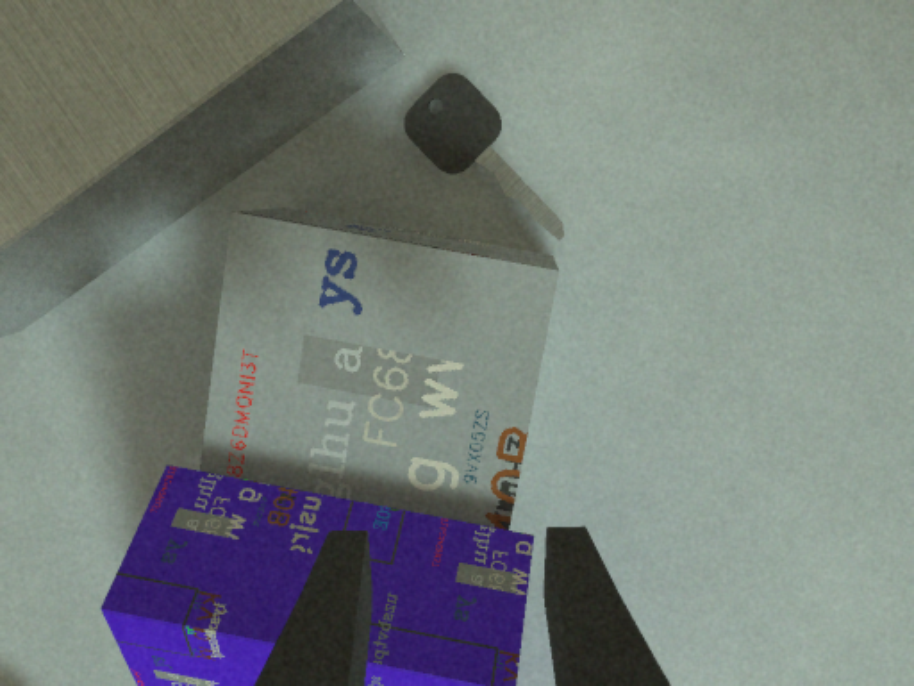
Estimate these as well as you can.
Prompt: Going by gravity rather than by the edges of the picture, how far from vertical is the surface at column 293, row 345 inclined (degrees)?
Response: 90°

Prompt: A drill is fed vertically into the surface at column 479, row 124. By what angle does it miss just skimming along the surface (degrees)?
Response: 90°

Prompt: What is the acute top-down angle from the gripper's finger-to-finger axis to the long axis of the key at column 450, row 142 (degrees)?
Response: 46°

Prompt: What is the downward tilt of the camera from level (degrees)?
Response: 79°

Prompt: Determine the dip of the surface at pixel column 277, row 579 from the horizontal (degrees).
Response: 52°

